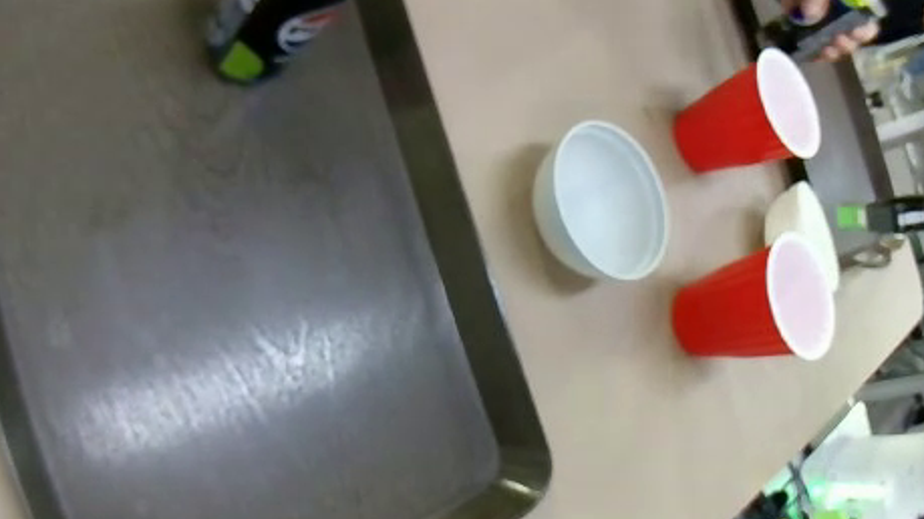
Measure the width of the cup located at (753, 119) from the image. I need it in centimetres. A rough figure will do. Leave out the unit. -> 8
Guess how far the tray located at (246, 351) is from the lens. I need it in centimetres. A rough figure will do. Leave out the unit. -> 36
